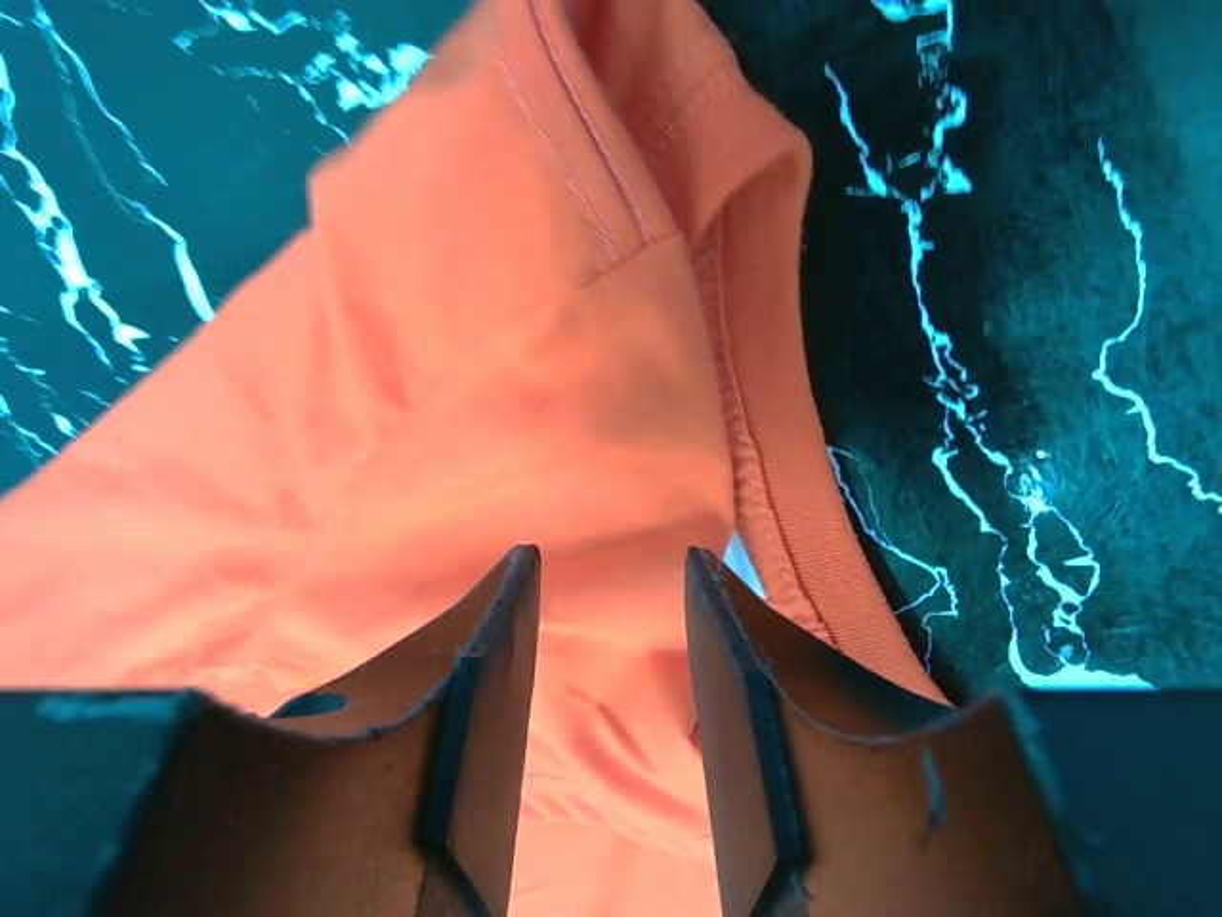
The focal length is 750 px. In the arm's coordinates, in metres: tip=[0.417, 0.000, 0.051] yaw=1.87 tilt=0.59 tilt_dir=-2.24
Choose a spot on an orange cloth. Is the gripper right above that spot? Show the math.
Orange cloth: pixel (524, 333)
Spot straight below the gripper: (651, 509)
Offset right in the image ~ -0.028 m
Offset up in the image ~ 0.040 m
Image right, in the arm's axes = (cos(yaw), sin(yaw)) = (cos(1.87), sin(1.87)) = (-0.295, 0.956)
Image up, in the arm's axes = (-sin(yaw), cos(yaw)) = (-0.956, -0.295)
Move = offset right * image right + offset up * image up = -0.028 * (-0.295, 0.956) + 0.040 * (-0.956, -0.295) = (-0.030, -0.039) m
Goal = tip + move = (0.417, 0.000) + (-0.030, -0.039) = (0.387, -0.039) m
Distance to move = sqrt((-0.030)**2 + (-0.039)**2) = 0.049 m
Lined up (within 0.02 m)? 0.049 >= 0.02, so no
